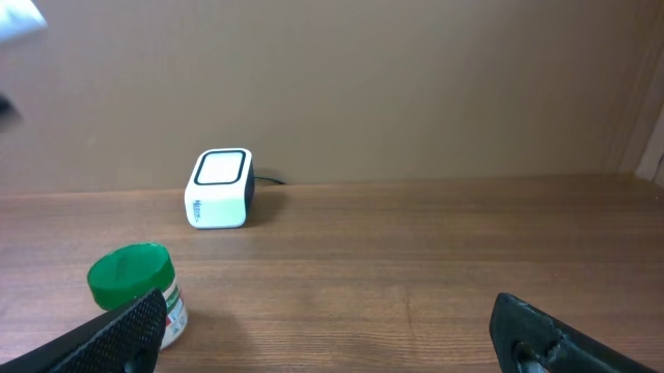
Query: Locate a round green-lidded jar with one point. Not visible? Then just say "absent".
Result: column 130, row 280
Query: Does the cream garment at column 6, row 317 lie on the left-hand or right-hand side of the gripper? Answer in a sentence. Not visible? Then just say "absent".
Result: absent
